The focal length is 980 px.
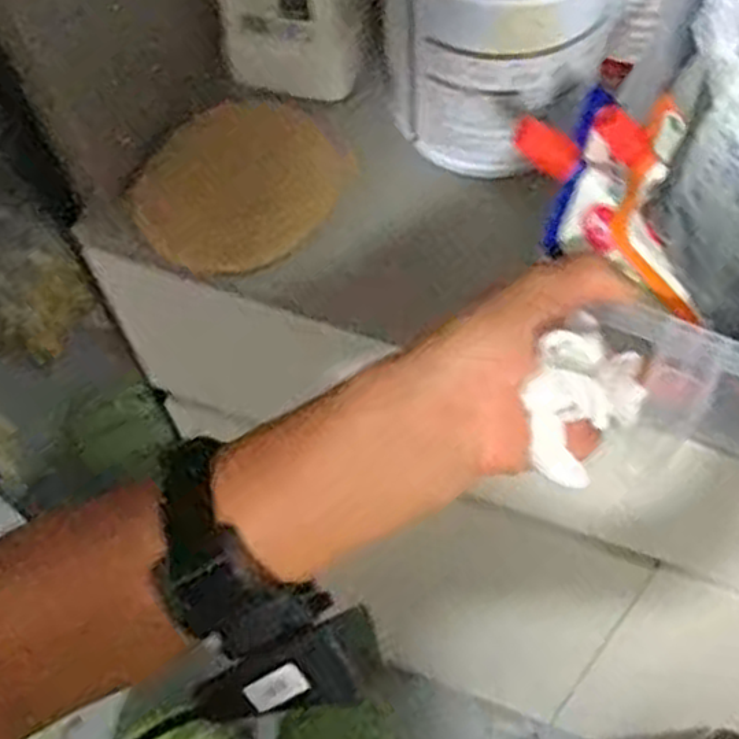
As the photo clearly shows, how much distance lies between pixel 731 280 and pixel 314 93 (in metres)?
0.283

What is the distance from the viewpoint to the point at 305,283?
571 millimetres

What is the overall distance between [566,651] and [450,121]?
879 mm

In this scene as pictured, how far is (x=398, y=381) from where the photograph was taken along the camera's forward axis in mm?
364

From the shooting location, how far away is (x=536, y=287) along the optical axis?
14.56 inches

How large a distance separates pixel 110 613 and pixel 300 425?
0.309 ft

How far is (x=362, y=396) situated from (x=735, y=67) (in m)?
0.299

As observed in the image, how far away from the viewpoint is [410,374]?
363 millimetres

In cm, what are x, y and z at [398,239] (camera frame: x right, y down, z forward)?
(1.8, -7.8, 57.5)

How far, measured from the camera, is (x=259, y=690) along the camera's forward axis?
0.385 m

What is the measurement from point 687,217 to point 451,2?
0.529ft

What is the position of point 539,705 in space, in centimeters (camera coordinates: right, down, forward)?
(21.9, 42.1, 126.7)

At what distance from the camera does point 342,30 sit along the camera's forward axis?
57.0 centimetres

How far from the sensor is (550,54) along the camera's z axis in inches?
19.61

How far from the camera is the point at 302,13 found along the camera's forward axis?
1.821 ft

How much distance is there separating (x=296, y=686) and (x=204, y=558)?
0.061 metres

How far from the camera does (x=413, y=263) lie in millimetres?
577

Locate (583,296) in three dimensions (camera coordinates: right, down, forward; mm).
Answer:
(85, -29, 380)
